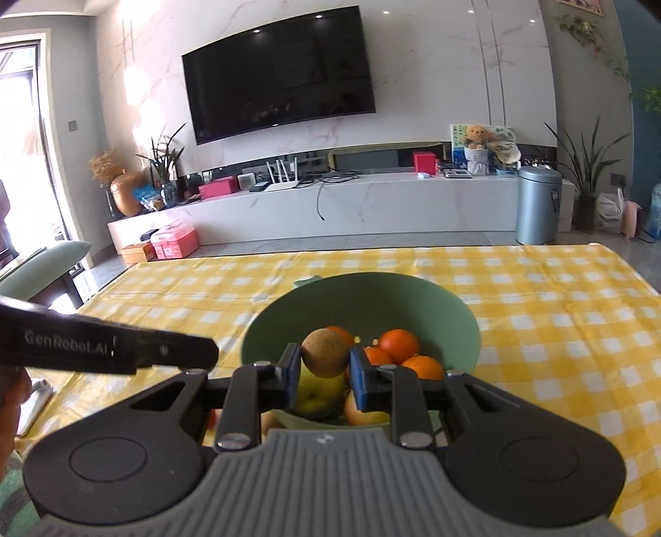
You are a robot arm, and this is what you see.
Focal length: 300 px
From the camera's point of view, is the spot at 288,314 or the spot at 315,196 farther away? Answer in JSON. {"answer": "spot at 315,196"}
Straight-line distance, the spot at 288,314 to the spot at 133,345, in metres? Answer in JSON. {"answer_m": 0.17}
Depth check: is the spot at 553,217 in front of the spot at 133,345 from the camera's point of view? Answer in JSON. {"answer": false}
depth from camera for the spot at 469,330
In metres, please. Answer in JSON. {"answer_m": 0.23}
